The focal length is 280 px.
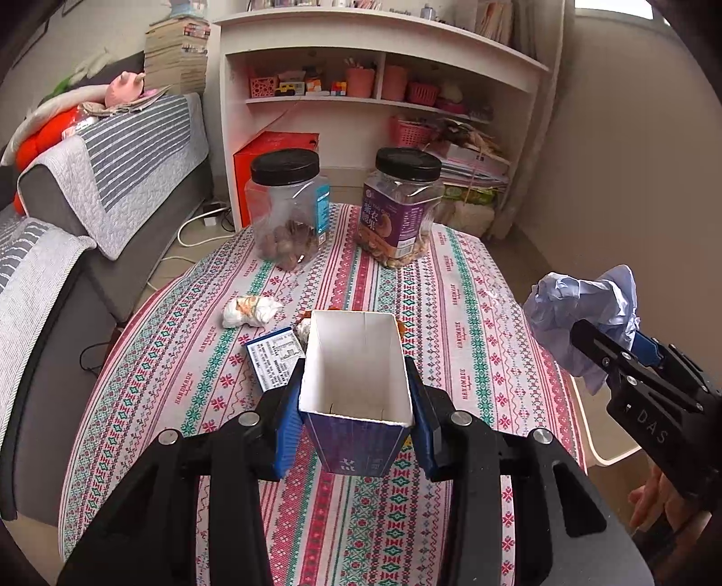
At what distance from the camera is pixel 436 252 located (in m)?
0.465

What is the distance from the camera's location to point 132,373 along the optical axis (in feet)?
0.828

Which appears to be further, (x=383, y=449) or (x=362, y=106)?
(x=362, y=106)

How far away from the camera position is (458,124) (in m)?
0.781

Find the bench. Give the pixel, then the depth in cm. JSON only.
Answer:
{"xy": [456, 288], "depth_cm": 40.0}

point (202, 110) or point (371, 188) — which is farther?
point (202, 110)

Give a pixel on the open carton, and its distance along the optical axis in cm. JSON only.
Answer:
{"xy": [356, 360], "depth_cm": 13.4}

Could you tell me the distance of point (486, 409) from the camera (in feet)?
0.884

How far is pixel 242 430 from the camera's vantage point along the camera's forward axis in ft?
0.231

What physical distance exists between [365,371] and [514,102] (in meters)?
1.106

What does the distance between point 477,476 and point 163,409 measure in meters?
0.313

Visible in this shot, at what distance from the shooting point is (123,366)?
25.4cm

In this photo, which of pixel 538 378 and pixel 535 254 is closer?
pixel 538 378

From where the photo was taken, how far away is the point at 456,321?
361 millimetres

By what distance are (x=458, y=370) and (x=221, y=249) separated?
42.1 centimetres

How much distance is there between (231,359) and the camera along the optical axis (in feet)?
0.962

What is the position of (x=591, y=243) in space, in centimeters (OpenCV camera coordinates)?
(73.0, -16.9, 61.4)

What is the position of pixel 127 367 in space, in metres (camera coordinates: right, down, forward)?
(-0.289, 0.088, 0.256)
